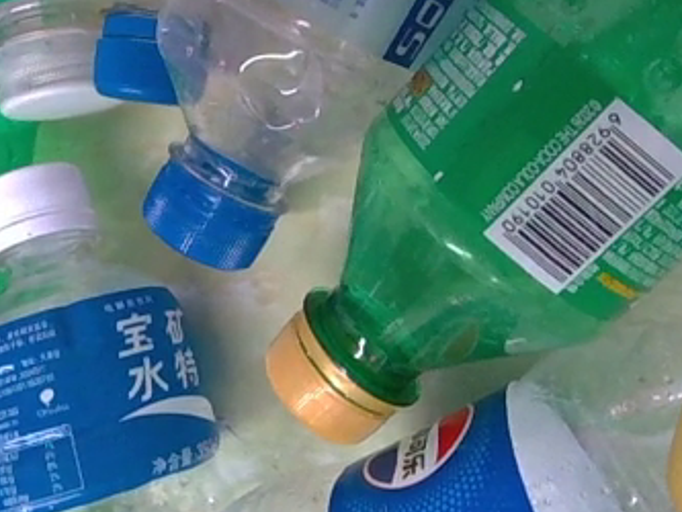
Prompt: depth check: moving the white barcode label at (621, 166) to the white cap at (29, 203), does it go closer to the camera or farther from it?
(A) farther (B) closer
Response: (A) farther

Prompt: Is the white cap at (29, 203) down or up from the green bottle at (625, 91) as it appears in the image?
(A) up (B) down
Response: (B) down

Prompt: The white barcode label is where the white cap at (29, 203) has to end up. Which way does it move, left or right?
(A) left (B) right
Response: (B) right

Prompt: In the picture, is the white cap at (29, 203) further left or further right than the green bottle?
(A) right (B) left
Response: (B) left

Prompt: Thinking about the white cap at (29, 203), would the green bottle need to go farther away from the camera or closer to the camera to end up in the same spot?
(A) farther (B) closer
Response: (A) farther

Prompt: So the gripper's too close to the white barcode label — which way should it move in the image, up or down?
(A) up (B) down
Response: (B) down

